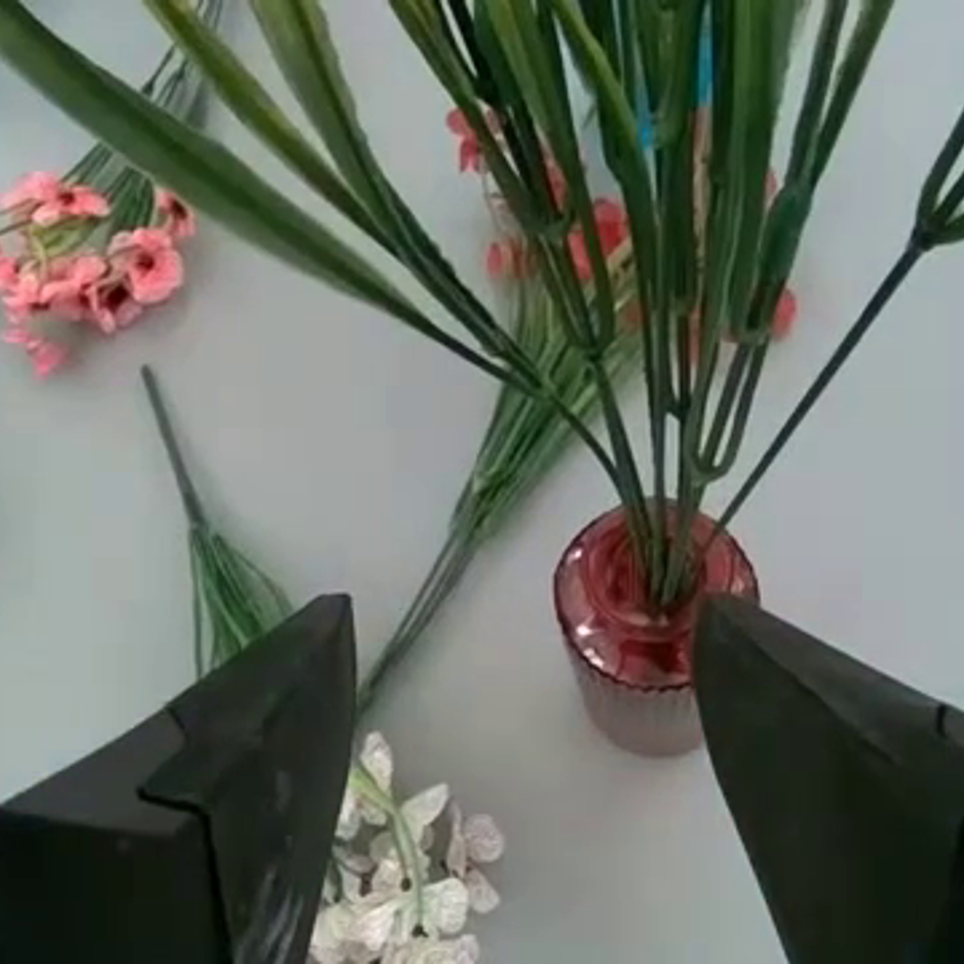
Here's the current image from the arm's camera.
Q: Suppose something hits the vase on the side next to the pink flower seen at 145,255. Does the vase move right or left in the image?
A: right
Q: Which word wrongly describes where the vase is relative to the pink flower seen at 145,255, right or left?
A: left
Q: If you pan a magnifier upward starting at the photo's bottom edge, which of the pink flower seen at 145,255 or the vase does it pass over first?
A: the vase
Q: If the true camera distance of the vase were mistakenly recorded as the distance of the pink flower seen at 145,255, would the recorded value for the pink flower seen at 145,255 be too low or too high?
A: too low
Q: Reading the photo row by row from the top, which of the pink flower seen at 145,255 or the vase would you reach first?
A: the pink flower
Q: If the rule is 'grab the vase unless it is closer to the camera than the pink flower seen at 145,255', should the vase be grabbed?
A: no
